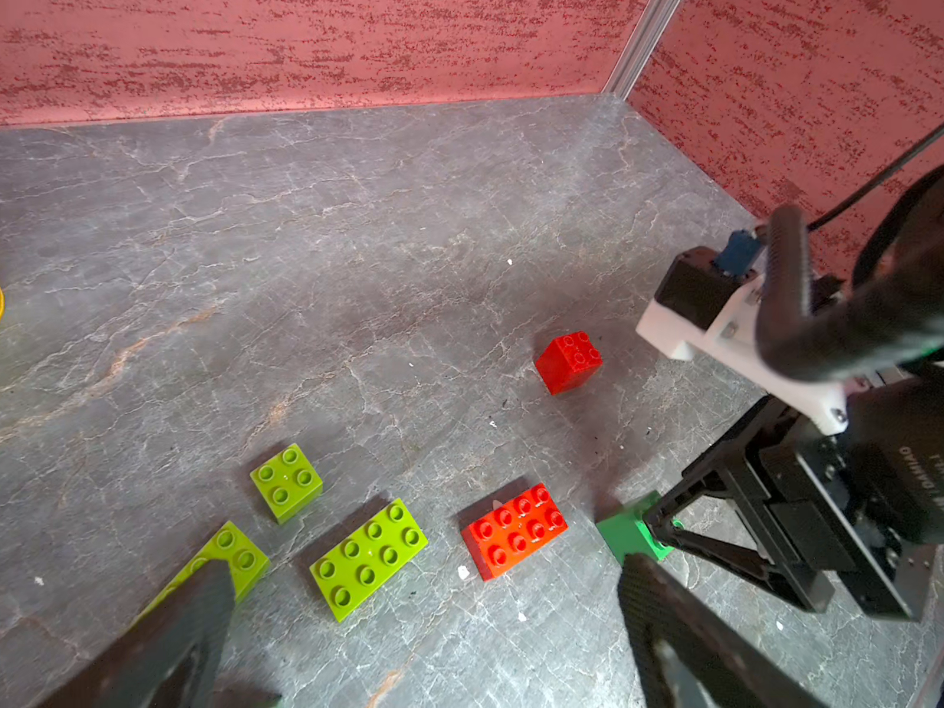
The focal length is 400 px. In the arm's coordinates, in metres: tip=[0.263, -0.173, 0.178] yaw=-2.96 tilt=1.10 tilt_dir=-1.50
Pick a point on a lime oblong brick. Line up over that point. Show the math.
Lime oblong brick: pixel (366, 557)
Spot straight below the gripper: (364, 623)
Gap right in the picture ≈ -0.003 m
Gap up in the picture ≈ 0.029 m
Picture right, in the arm's axes = (cos(yaw), sin(yaw)) = (cos(-2.96), sin(-2.96)) = (-0.984, -0.181)
Picture up, in the arm's axes = (-sin(yaw), cos(yaw)) = (0.181, -0.984)
Move = gap right * picture right + gap up * picture up = -0.003 * (-0.984, -0.181) + 0.029 * (0.181, -0.984) = (0.008, -0.028) m
New position = tip + move = (0.263, -0.173) + (0.008, -0.028) = (0.271, -0.201) m
Distance to move = sqrt(0.008^2 + (-0.028)^2) = 0.029 m
Lined up before the move (within 0.02 m)? 0.029 >= 0.02, so no
